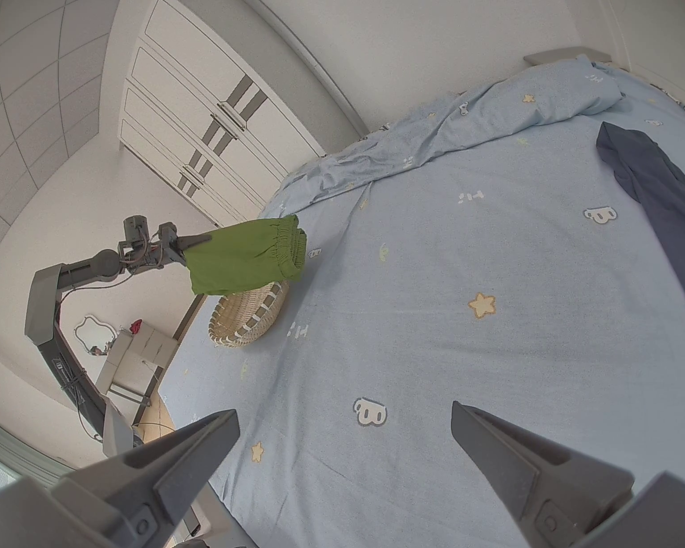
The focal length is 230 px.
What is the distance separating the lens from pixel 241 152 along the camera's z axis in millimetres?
1447

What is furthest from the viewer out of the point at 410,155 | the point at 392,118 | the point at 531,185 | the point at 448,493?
the point at 392,118

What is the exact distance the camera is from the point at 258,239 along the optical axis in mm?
491

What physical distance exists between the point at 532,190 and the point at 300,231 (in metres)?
0.48

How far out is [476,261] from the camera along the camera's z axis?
312 mm

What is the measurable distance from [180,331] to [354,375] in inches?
134.80

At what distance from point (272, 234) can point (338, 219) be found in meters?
0.23

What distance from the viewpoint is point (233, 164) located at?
61.11 inches

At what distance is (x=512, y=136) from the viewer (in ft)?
1.45

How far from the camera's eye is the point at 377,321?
0.35 metres

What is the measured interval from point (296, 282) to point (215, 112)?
141.8 centimetres

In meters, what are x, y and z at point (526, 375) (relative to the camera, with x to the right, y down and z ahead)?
(0.193, 0.100, 0.185)

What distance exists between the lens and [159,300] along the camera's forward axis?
257.5 cm

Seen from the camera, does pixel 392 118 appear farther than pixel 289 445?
Yes

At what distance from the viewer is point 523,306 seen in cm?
23.1

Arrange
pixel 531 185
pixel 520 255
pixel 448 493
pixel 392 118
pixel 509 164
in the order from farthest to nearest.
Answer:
pixel 392 118, pixel 509 164, pixel 531 185, pixel 520 255, pixel 448 493

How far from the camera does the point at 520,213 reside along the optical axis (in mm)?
311

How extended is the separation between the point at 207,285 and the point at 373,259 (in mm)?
367

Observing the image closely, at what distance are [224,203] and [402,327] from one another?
2146 mm

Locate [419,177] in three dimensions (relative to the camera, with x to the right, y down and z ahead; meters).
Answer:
(0.196, -0.247, 0.556)

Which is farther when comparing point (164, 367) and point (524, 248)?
point (164, 367)

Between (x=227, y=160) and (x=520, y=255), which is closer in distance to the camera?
(x=520, y=255)

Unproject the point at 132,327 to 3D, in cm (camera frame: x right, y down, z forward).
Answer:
(-272.1, 61.8, 226.4)
